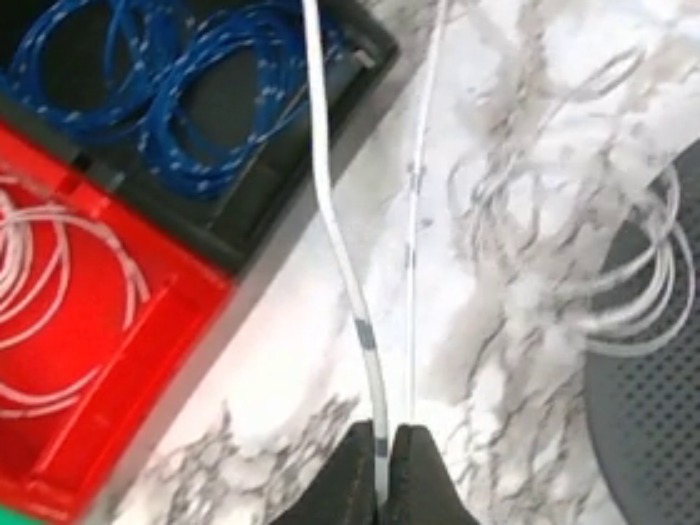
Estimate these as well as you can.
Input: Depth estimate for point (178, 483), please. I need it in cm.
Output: Around 42.3 centimeters
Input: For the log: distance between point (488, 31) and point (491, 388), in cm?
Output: Around 16.0 centimeters
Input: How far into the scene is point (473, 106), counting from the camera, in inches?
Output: Around 17.1 inches
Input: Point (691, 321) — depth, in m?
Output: Around 0.326 meters
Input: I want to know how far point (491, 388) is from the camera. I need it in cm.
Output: Around 40.2 centimeters
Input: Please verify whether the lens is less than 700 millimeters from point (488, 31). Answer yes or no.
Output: Yes
